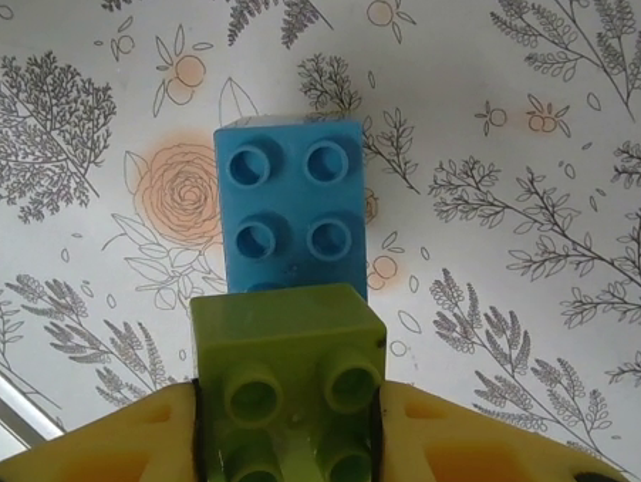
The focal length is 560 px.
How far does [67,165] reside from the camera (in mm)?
197

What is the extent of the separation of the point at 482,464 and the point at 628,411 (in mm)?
172

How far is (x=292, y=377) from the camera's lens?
0.296 ft

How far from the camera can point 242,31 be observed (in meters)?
0.182

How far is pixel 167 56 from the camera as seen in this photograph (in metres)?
0.185

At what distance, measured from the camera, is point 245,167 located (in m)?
0.116

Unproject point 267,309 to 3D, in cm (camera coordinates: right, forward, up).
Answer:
(-0.9, 9.9, -1.2)

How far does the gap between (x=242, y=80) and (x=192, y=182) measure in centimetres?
4.1

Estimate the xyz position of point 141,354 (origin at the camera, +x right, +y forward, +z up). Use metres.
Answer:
(-0.071, 0.218, -0.045)

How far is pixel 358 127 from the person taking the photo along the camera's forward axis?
0.375ft

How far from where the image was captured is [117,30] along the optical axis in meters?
0.183

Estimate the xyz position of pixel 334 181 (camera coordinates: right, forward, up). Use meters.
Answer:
(0.003, 0.113, 0.012)

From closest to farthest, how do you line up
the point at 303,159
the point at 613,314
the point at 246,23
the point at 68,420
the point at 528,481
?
1. the point at 528,481
2. the point at 303,159
3. the point at 246,23
4. the point at 613,314
5. the point at 68,420

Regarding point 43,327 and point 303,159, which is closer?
point 303,159

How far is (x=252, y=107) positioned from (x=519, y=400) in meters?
0.147

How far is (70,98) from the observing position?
190mm

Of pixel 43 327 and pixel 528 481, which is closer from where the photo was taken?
pixel 528 481

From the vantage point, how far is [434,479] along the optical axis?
6.6cm

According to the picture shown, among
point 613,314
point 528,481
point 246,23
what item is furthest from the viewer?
point 613,314

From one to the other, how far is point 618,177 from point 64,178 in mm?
195

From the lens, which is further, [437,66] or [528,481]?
[437,66]

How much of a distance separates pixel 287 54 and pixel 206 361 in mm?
127
